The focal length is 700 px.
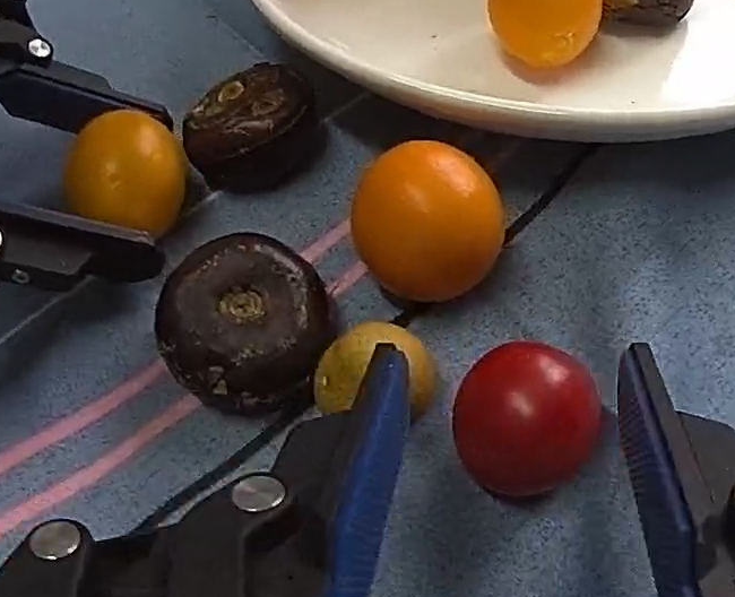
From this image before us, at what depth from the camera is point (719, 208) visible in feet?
0.571

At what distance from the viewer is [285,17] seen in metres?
0.191

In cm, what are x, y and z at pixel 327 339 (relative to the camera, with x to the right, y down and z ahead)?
(-1.0, 1.0, 16.5)

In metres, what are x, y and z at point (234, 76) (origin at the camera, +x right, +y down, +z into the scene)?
(-0.043, -0.067, 0.208)

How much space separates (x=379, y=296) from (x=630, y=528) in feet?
0.275

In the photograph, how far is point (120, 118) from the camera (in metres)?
0.182

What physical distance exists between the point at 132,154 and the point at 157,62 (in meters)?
0.081

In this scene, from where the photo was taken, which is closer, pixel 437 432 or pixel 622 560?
pixel 622 560

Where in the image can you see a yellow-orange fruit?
(124, 169)

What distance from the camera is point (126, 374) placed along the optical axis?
17.7 centimetres

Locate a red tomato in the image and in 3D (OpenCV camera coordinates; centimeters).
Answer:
(526, 417), at (3.0, 2.3, 13.1)

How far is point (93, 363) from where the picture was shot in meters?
0.180

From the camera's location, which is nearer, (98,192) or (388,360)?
(388,360)

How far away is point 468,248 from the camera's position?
0.155 meters

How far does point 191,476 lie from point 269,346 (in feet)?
0.128

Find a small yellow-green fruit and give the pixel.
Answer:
(352, 362)

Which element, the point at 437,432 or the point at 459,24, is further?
the point at 459,24

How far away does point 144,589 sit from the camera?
7.5 centimetres

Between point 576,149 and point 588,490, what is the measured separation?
0.099m

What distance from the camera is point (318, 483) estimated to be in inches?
3.49
